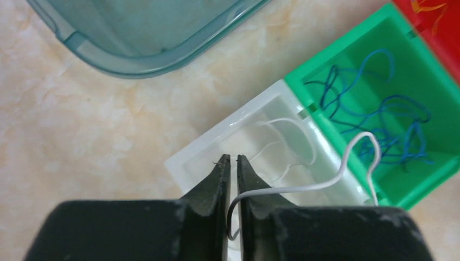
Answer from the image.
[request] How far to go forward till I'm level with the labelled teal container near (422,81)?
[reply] Roughly 8.9 centimetres
